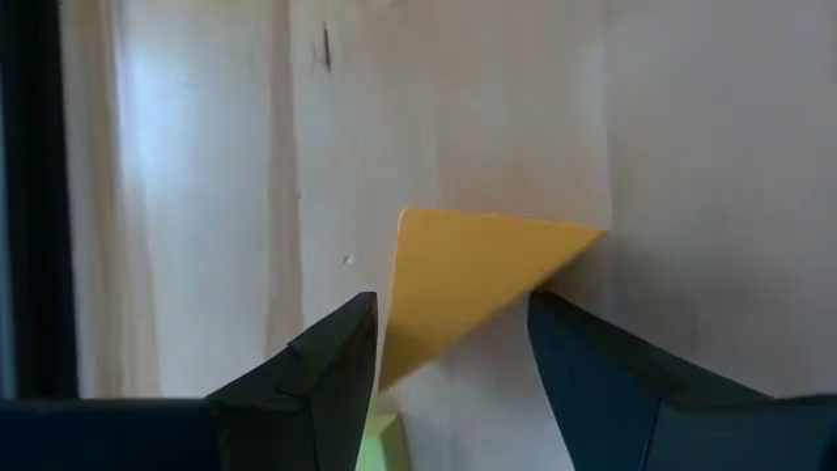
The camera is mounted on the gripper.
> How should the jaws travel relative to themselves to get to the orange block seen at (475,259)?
right by 0.2 cm, then up by 2.0 cm, then back by 1.1 cm
